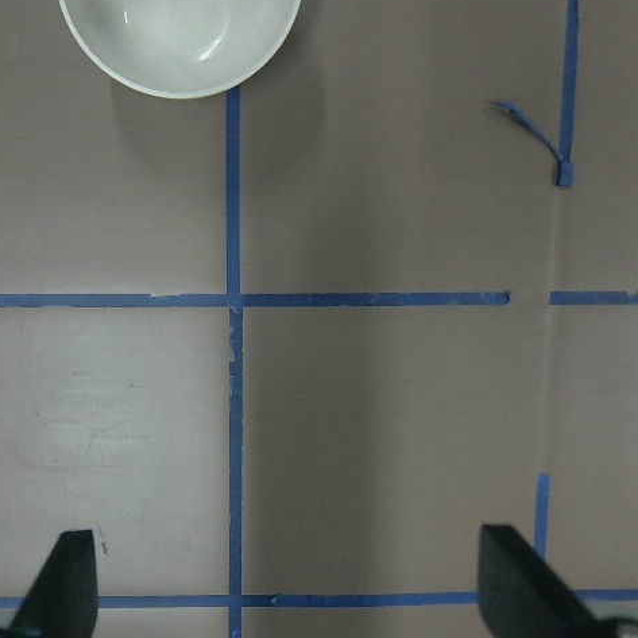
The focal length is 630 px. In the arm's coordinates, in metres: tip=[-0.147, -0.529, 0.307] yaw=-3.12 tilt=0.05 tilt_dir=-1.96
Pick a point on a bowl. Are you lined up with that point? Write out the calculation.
Bowl: at (169, 43)
Where the gripper would land: (245, 365)
Offset right in the image ≈ -0.050 m
Offset up in the image ≈ 0.228 m
Image right, in the arm's axes = (cos(yaw), sin(yaw)) = (cos(-3.12), sin(-3.12)) = (-1.000, -0.022)
Image up, in the arm's axes = (-sin(yaw), cos(yaw)) = (0.022, -1.000)
Move = offset right × image right + offset up × image up = -0.050 × (-1.000, -0.022) + 0.228 × (0.022, -1.000) = (0.055, -0.227) m
Target = tip + move = (-0.147, -0.529) + (0.055, -0.227) = (-0.092, -0.756) m
Length of the move = √(0.055² + (-0.227)²) = 0.234 m
Lined up (within 0.02 m)? 0.234 ≥ 0.02, so no
